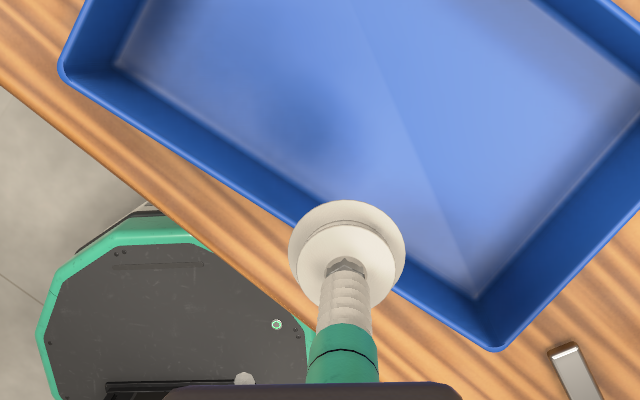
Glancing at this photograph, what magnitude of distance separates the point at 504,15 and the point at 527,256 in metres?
0.132

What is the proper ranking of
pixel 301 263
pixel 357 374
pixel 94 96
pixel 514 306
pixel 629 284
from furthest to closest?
pixel 629 284
pixel 514 306
pixel 94 96
pixel 301 263
pixel 357 374

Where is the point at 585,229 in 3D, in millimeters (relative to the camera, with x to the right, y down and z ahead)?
(134, 15, 250)

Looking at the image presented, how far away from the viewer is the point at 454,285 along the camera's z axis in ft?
0.985

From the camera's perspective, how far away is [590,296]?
0.305 meters

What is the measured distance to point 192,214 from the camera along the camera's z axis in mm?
303

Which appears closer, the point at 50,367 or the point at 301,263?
the point at 301,263

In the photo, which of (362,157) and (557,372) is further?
(557,372)

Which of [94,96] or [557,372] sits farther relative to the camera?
[557,372]

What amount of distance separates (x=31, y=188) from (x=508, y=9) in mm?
1137

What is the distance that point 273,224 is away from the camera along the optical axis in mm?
302

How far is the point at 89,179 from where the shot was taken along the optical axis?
3.588 ft

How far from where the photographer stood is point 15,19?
272 mm

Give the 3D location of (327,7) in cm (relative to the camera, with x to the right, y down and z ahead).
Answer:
(0.4, -9.9, 25.5)

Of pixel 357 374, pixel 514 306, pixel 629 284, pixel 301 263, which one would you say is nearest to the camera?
pixel 357 374

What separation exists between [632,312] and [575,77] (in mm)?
154

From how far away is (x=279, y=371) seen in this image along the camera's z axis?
0.926 m

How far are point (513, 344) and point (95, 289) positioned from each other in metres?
0.785

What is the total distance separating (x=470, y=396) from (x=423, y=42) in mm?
232

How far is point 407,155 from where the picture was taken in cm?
27.7

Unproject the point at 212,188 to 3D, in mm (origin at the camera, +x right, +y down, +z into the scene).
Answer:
(-64, -7, 297)

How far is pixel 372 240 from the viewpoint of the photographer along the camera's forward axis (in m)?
0.171

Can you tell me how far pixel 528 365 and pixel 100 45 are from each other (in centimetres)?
31.6
